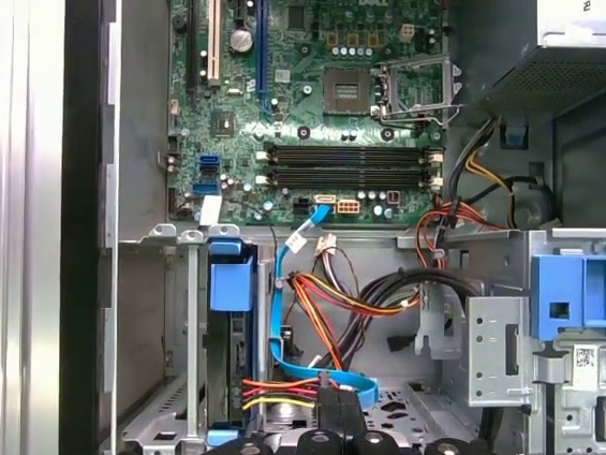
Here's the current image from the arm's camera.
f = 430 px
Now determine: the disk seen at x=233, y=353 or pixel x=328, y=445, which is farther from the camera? the disk seen at x=233, y=353
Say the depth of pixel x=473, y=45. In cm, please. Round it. ~34 centimeters
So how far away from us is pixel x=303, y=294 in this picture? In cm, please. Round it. ~33 centimeters
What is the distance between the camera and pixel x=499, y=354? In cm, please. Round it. ~23 centimeters
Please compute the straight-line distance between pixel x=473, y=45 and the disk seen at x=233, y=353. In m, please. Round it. ~0.30 meters
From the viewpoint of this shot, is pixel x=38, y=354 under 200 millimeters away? no
